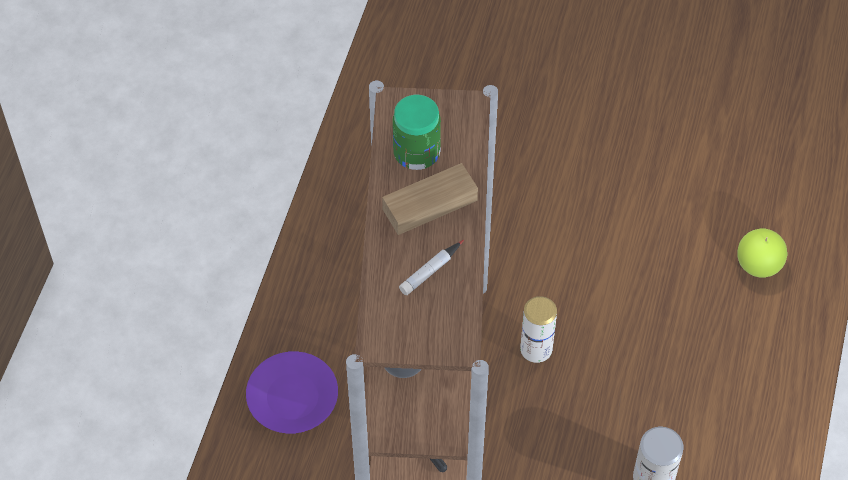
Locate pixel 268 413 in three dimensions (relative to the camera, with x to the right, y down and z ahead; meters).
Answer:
(-0.252, 0.281, 2.918)

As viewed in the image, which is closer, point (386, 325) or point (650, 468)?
point (386, 325)

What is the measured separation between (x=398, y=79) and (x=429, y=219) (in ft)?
2.856

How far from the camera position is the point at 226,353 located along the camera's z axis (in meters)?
3.961

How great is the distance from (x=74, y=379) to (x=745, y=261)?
1.605 metres

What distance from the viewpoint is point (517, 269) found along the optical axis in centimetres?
307.4

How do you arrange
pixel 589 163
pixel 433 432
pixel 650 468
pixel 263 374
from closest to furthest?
pixel 433 432
pixel 650 468
pixel 263 374
pixel 589 163

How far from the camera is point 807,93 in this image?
3273 millimetres

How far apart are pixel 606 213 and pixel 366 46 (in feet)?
1.840

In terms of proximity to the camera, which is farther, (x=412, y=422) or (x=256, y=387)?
(x=256, y=387)

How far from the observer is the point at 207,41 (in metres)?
4.426

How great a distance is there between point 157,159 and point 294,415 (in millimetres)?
1459

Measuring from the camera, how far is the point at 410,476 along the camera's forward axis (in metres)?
2.855

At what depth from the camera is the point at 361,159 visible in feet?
10.484

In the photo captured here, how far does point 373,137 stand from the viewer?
2542mm

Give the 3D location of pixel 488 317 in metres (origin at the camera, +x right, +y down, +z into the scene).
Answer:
(0.108, 0.130, 3.024)

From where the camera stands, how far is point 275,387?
2.949 meters
